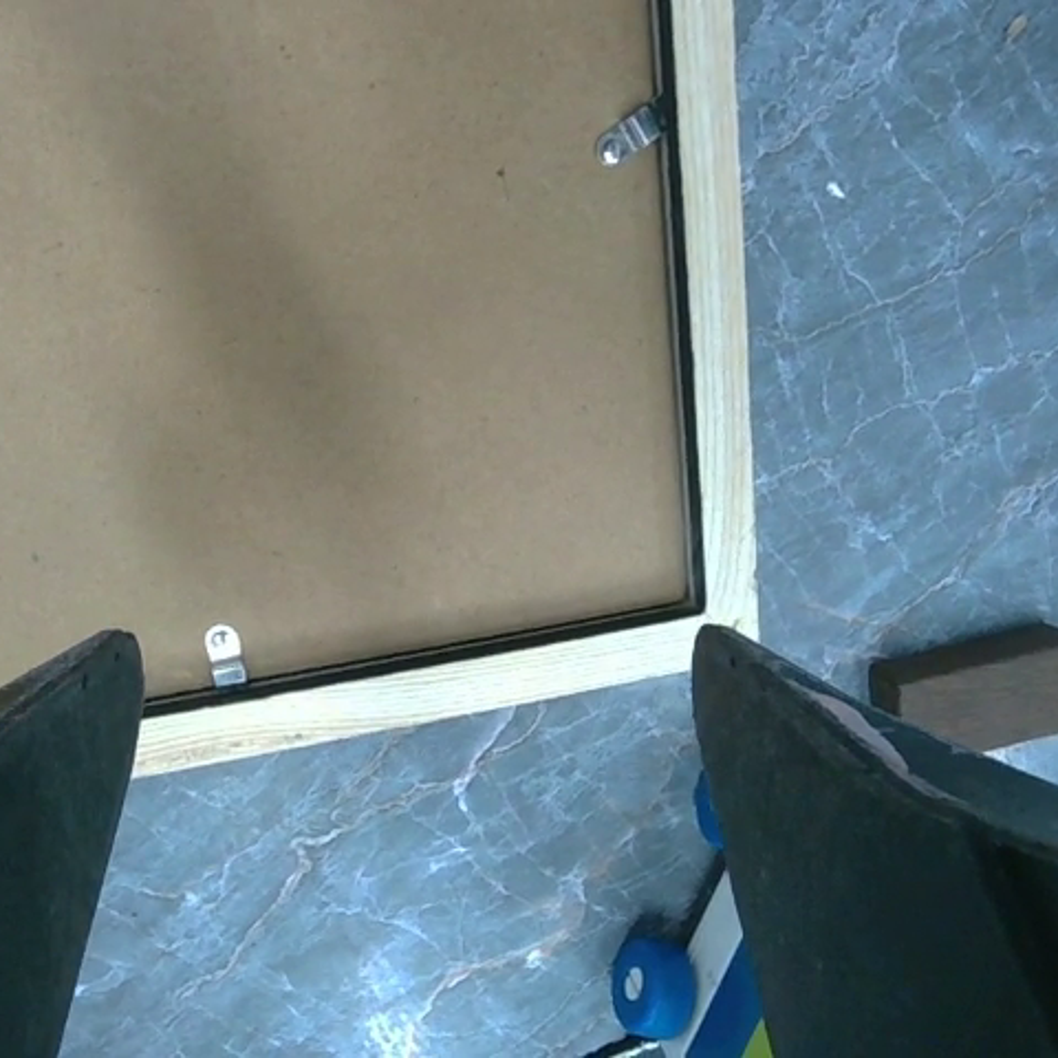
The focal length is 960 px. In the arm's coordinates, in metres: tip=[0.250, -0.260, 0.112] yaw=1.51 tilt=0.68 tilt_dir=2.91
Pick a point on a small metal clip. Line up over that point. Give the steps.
Small metal clip: at (633, 133)
Going straight down, the gripper lands at: (364, 530)
Gap right in the picture ≈ 0.064 m
Gap up in the picture ≈ 0.094 m
Picture right, in the arm's axes = (cos(yaw), sin(yaw)) = (cos(1.51), sin(1.51)) = (0.061, 0.998)
Picture up, in the arm's axes = (-sin(yaw), cos(yaw)) = (-0.998, 0.061)
Move = gap right × picture right + gap up × picture up = 0.064 × (0.061, 0.998) + 0.094 × (-0.998, 0.061) = (-0.090, 0.070) m
Goal = tip + move = (0.250, -0.260) + (-0.090, 0.070) = (0.160, -0.190) m
Distance to move = √((-0.090)² + 0.070²) = 0.114 m
Already lined up (within 0.02 m)? 0.114 ≥ 0.02, so no
